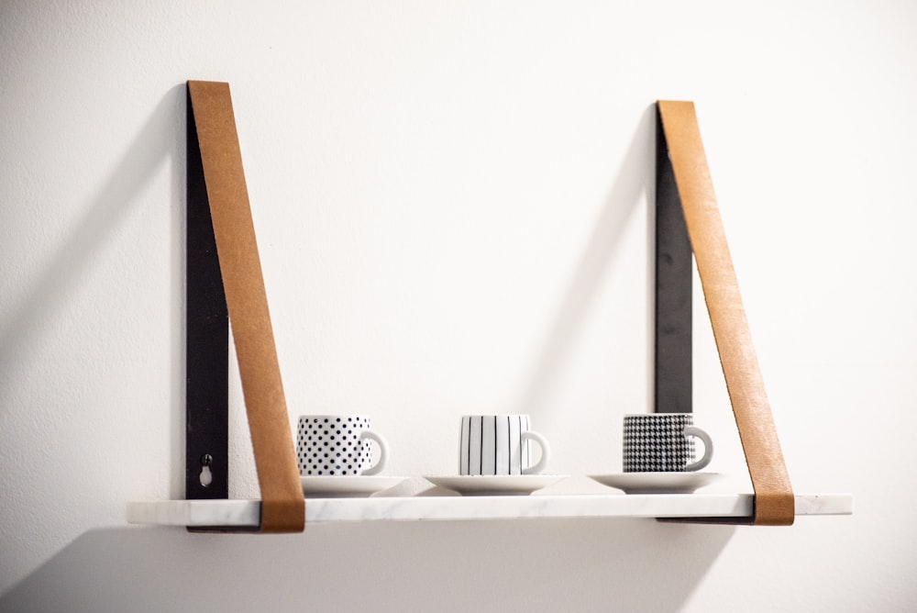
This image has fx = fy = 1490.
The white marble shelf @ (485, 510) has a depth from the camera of 123.8 cm.
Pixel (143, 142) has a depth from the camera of 137.5 cm.
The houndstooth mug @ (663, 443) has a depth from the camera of 132.9 cm.
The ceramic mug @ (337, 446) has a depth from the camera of 128.4 cm.
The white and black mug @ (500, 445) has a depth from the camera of 130.0 cm.
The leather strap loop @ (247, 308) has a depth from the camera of 125.6 cm.
